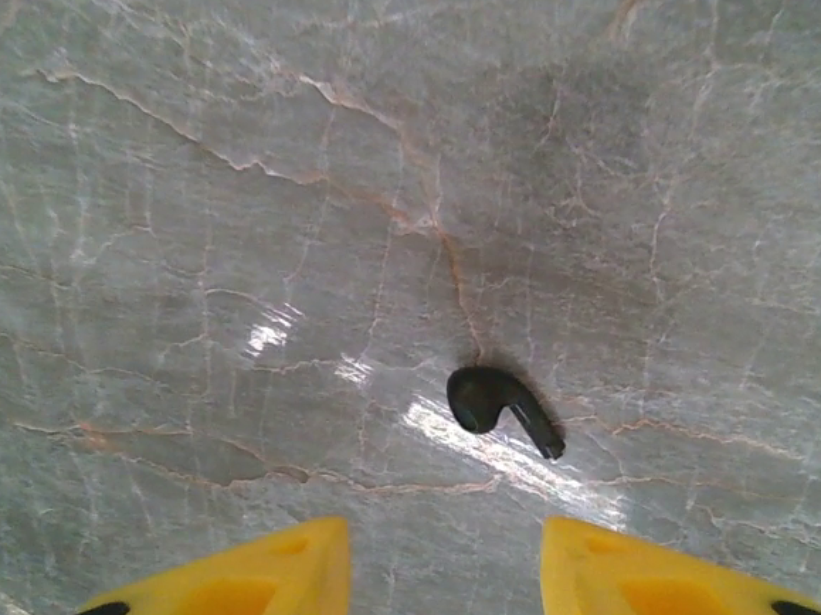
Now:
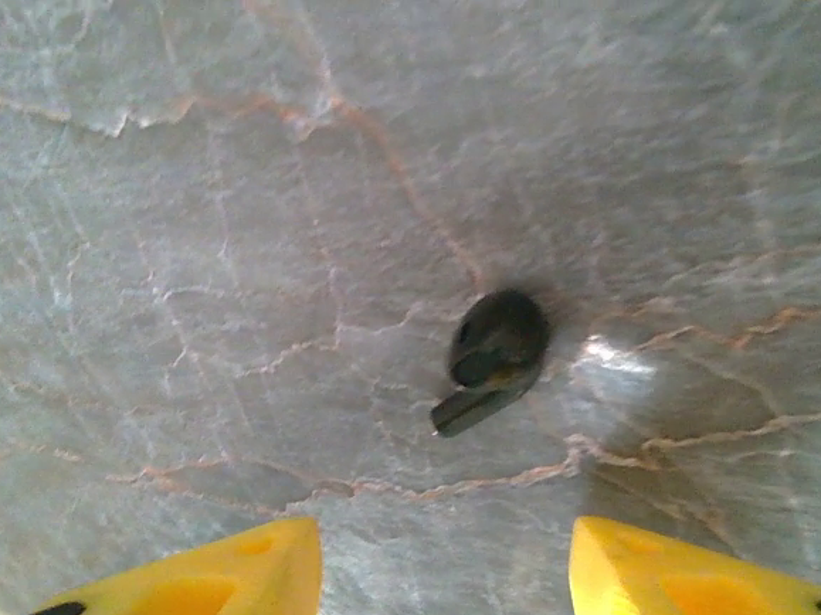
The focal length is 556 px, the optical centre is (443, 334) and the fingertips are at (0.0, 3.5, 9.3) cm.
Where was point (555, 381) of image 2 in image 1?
[504, 429]
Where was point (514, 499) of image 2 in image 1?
[442, 503]
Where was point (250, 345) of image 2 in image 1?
[272, 349]
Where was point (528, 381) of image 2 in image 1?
[490, 427]
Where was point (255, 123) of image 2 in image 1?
[367, 211]
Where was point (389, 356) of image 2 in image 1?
[392, 386]
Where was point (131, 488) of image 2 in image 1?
[44, 439]
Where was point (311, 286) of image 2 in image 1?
[353, 324]
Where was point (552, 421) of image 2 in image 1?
[491, 454]
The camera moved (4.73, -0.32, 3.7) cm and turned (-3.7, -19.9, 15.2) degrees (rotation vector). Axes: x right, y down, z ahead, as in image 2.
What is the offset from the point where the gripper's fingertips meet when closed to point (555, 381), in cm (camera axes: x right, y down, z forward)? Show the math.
Match in image 1: (504, 429)
Lens distortion: small
Corrected for the turn = (504, 429) rotated by (3.7, 19.9, -15.2) degrees = (734, 352)
Disparity in x = 734 - 555 = 179 px
Pixels from centre = 734 - 443 = 291 px
Depth = (focal length * move right - pixels from centre * move ahead) / disparity = (556 * 4.73 - 291 * 3.7) / 179 = (2629.88 - 1076.7) / 179 = 1553.18 / 179 = 8.7 cm
Right of the camera = (x - centre x) * depth / focal length = (555 - 443) * 8.7 / 556 = 1.8 cm
Down from the camera = (y - centre y) * depth / focal length = (381 - 334) * 8.7 / 556 = 0.7 cm
Offset = (right, down, depth) - fingertips = (1.8, 0.7, 8.7) - (0.0, 3.5, 9.3) = (1.8, -2.8, -0.6) cm
Between the fingers? no
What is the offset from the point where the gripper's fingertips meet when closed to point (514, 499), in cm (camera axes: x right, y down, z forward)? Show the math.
Match in image 1: (442, 503)
Lens distortion: small
Corrected for the turn = (442, 503) rotated by (3.7, 19.9, -15.2) degrees = (683, 443)
Disparity in x = 683 - 514 = 169 px
Pixels from centre = 683 - 443 = 240 px
Depth = (focal length * move right - pixels from centre * move ahead) / disparity = (556 * 4.73 - 240 * 3.7) / 169 = (2629.88 - 888) / 169 = 1741.88 / 169 = 10.3 cm
Right of the camera = (x - centre x) * depth / focal length = (514 - 443) * 10.3 / 556 = 1.3 cm
Down from the camera = (y - centre y) * depth / focal length = (499 - 334) * 10.3 / 556 = 3.1 cm
Offset = (right, down, depth) - fingertips = (1.3, 3.1, 10.3) - (0.0, 3.5, 9.3) = (1.3, -0.4, 1.0) cm
Between the fingers? maybe
